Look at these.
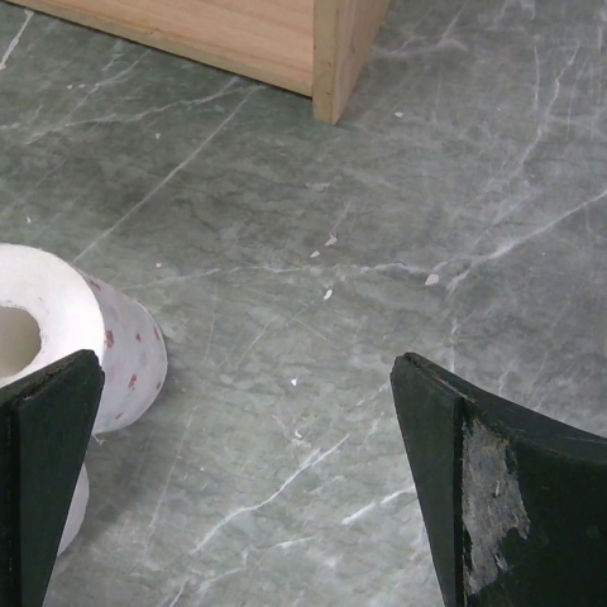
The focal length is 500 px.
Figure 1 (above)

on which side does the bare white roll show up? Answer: Left.
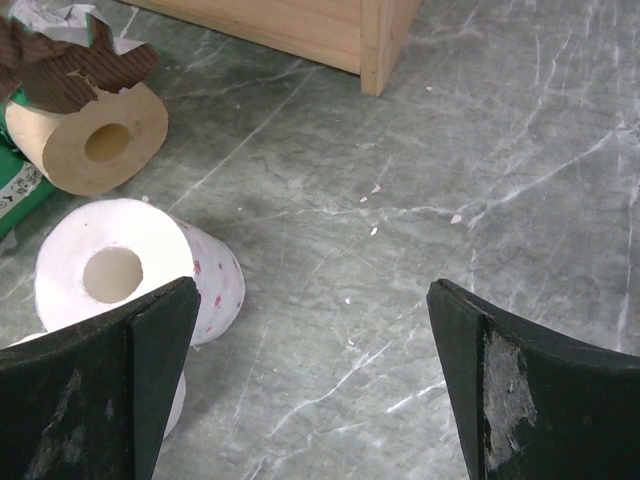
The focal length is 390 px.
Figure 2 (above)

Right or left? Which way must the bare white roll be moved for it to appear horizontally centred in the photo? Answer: Right.
